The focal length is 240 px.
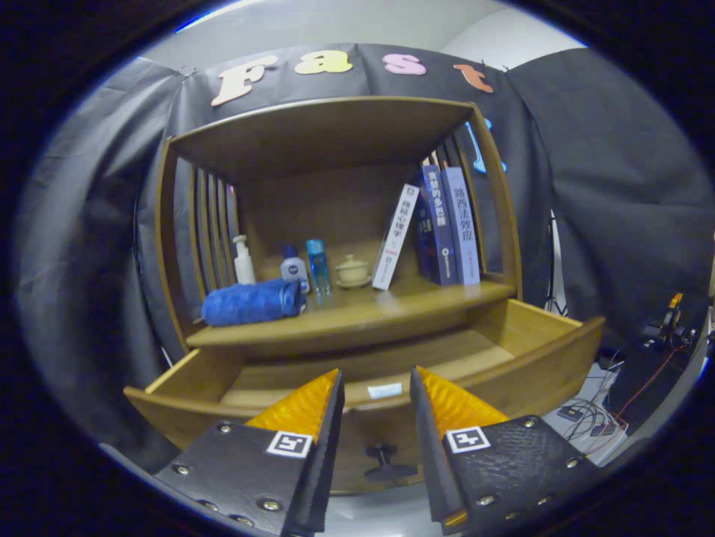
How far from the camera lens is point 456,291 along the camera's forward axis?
14.99 inches

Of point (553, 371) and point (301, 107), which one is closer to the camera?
point (553, 371)

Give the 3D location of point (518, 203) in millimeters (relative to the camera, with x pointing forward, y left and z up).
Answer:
(760, -611, 298)

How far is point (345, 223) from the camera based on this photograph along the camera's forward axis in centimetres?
64.9

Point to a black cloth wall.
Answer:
(609,164)

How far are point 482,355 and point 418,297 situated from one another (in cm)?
15.6

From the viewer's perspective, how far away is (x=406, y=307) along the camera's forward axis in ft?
1.120

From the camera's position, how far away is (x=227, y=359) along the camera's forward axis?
1.217 feet

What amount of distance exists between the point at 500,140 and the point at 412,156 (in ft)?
1.772

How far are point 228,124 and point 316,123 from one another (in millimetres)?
163

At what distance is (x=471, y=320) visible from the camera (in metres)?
0.437

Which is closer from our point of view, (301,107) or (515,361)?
(515,361)

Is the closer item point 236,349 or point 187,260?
point 236,349

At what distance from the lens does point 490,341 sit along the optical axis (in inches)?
14.41

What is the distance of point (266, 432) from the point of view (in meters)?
0.065

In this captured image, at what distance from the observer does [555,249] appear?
0.858 metres

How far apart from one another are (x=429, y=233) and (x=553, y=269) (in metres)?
0.868

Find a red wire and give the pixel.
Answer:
(646, 384)

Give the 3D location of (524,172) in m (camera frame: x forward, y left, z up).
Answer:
(0.753, -0.669, 0.463)

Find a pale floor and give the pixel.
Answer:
(594, 395)
